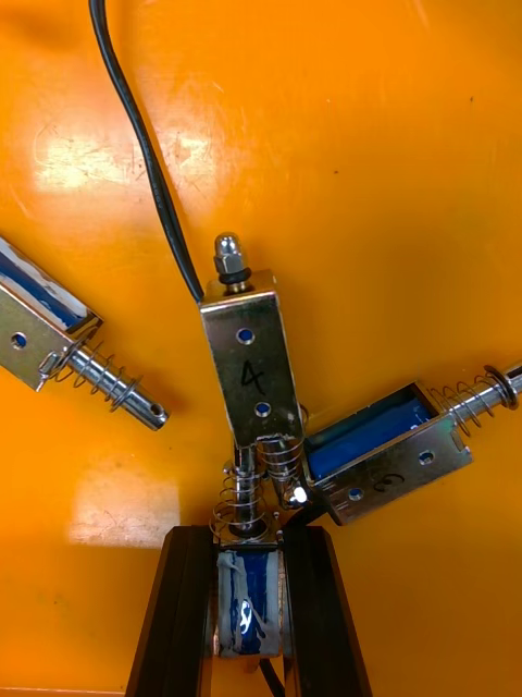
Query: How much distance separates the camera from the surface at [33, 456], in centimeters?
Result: About 10.1 centimeters.
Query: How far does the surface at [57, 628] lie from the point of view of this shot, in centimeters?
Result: About 11.6 centimeters.
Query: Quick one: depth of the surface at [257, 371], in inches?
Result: About 3.0 inches.
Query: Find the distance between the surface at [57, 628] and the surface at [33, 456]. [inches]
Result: About 2.1 inches.
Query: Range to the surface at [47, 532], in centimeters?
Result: About 10.7 centimeters.
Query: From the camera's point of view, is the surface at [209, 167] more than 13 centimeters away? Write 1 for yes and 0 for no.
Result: 0
